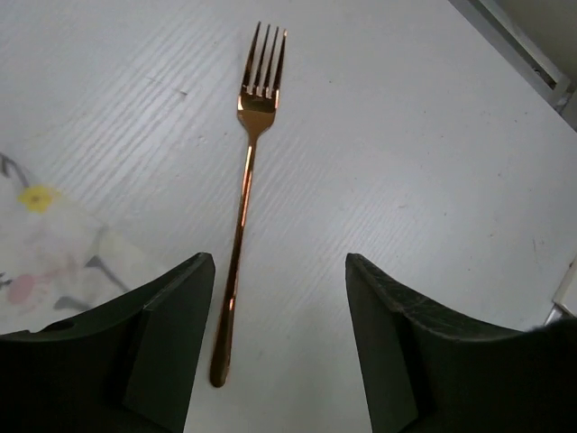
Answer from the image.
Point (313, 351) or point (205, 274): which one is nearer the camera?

point (205, 274)

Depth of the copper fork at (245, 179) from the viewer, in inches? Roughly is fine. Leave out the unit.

8

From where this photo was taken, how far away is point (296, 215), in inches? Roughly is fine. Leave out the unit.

9

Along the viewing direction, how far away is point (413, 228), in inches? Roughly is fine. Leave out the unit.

9

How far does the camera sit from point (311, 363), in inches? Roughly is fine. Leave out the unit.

9

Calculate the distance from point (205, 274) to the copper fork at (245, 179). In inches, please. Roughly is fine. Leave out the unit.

3

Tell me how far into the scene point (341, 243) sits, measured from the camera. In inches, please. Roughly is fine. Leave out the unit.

9

